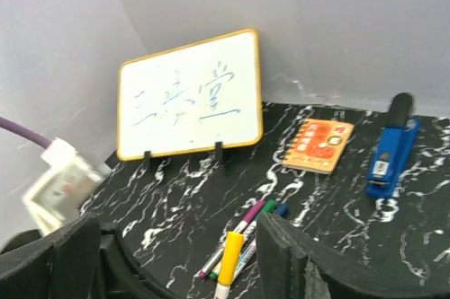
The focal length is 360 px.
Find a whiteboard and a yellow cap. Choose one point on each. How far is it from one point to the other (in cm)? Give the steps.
Whiteboard: at (189, 97), depth ≈ 65.8 cm
Yellow cap: at (235, 241), depth ≈ 25.9 cm
Difference in the image plane ≈ 20.2 cm
Depth difference = 65.8 − 25.9 = 39.9 cm
Distance = √(difference in the image plane² + depth difference²) = √(20.2² + 39.9²) = 44.7 cm
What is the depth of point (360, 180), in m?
0.488
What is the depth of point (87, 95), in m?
0.754
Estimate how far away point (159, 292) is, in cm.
27.5
